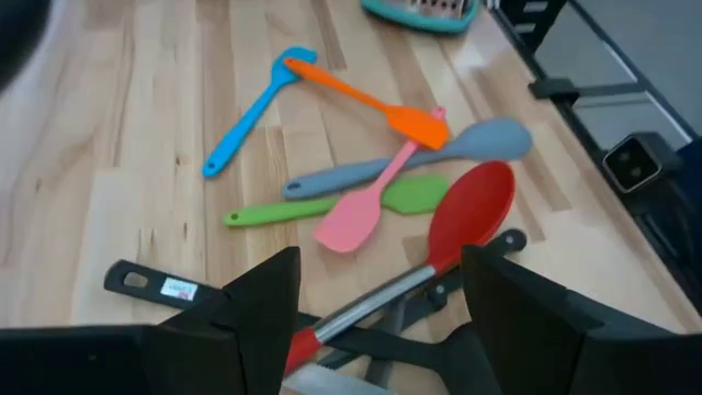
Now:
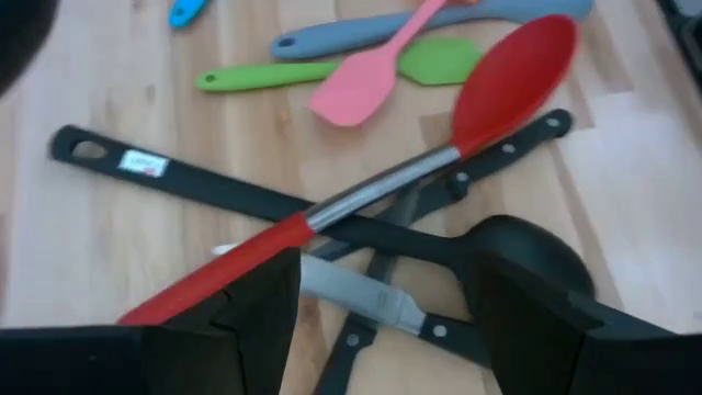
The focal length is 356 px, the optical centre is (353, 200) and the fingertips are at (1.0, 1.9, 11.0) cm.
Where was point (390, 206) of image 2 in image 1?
[381, 318]
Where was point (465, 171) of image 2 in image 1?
[442, 284]
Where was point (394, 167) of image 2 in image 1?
[383, 284]
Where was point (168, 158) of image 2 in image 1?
[197, 283]
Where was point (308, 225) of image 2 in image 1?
[316, 337]
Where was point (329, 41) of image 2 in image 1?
[328, 183]
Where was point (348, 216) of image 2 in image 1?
[348, 328]
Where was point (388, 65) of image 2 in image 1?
[375, 200]
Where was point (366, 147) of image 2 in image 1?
[360, 268]
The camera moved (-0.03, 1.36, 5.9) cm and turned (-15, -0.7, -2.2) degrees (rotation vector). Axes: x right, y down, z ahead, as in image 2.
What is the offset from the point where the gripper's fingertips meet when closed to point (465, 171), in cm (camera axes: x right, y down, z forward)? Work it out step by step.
Match in image 1: (442, 284)
Lens distortion: small
Corrected for the turn = (442, 284) rotated by (15, 0.7, 2.2) degrees = (443, 193)
Parallax in x = 443 - 465 = -22 px
Pixels from centre = 443 - 353 = 90 px
Depth = (focal length * move right - pixels from centre * move ahead) / parallax = (356 * (-0.03) - 90 * 5.9) / (-22) = (-10.68 - 531) / (-22) = -541.68 / (-22) = 24.6 cm
Right of the camera = (x - centre x) * depth / focal length = (465 - 353) * 24.6 / 356 = 7.7 cm
Down from the camera = (y - centre y) * depth / focal length = (171 - 200) * 24.6 / 356 = -2.0 cm
From the fingertips = (right, down, depth) - fingertips = (7.7, -2.0, 24.6) - (1.0, 1.9, 11.0) = (6.7, -3.9, 13.6) cm
Between the fingers? no
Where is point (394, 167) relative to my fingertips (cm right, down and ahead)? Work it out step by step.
Match in image 1: (383, 284)
Lens distortion: small
Corrected for the turn = (383, 284) rotated by (15, 0.7, 2.2) degrees = (385, 190)
Parallax in y = 190 - 167 = 23 px
Pixels from centre = 190 - 200 = -10 px
Depth = (focal length * move down - pixels from centre * move ahead) / parallax = (356 * 1.36 - (-10) * 5.9) / 23 = (484.16 - (-59)) / 23 = 543.16 / 23 = 23.6 cm
Right of the camera = (x - centre x) * depth / focal length = (394 - 353) * 23.6 / 356 = 2.7 cm
Down from the camera = (y - centre y) * depth / focal length = (167 - 200) * 23.6 / 356 = -2.2 cm
From the fingertips = (right, down, depth) - fingertips = (2.7, -2.2, 23.6) - (1.0, 1.9, 11.0) = (1.7, -4.1, 12.6) cm
Between the fingers? no
